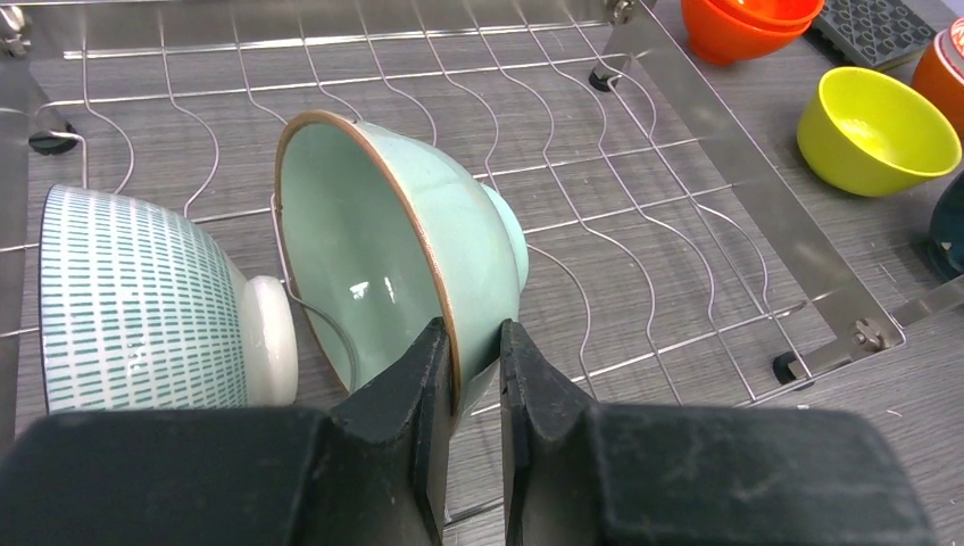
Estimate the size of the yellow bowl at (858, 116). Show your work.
Physical size ≈ 10.6 cm
Opposite edges: (809, 104), (944, 174)
Size in the image = √((944 - 809)² + (174 - 104)²) = 152 px
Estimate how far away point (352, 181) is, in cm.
17.9
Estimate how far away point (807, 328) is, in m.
0.319
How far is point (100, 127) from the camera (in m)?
0.294
